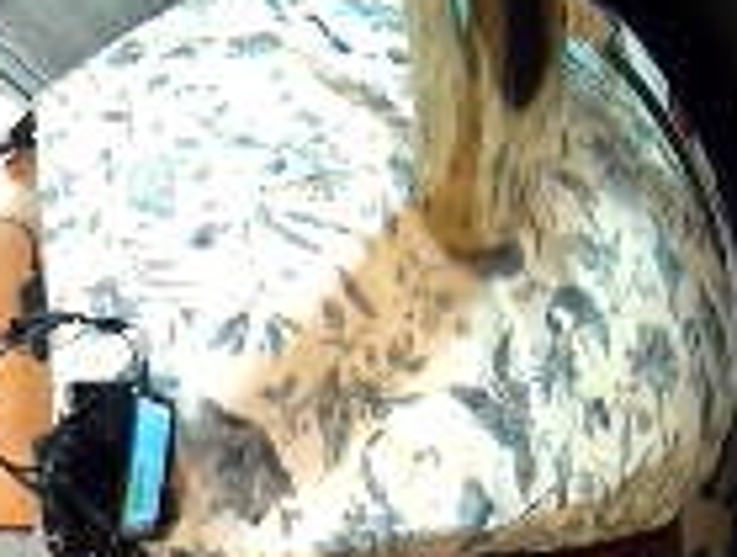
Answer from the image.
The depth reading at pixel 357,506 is 12.8 inches.
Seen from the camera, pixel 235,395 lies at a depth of 14.1 inches.
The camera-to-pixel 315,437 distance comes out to 13.6 inches.
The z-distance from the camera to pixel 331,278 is 15.8 inches.
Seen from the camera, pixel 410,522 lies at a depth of 12.7 inches.
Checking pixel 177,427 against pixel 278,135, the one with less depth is pixel 177,427.
